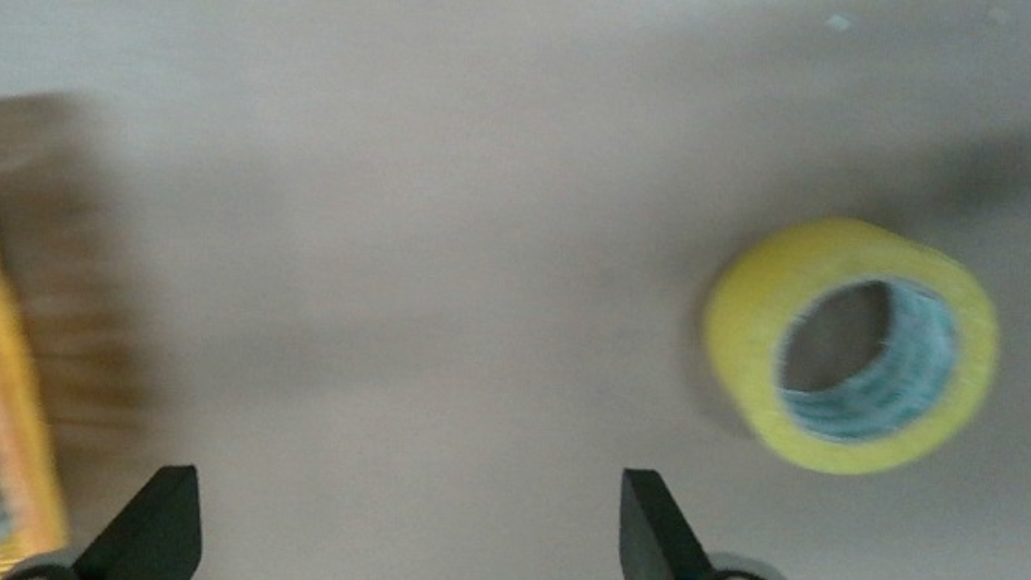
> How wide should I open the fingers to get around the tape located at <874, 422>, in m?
0.109 m
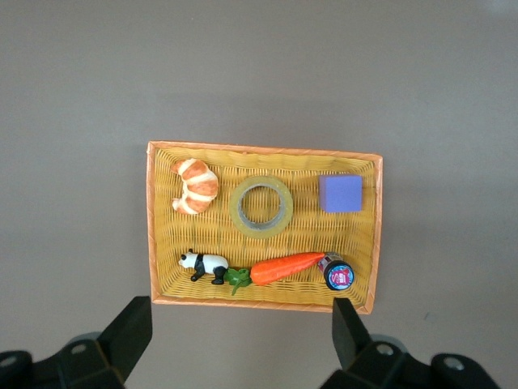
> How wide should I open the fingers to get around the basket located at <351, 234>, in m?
0.280 m
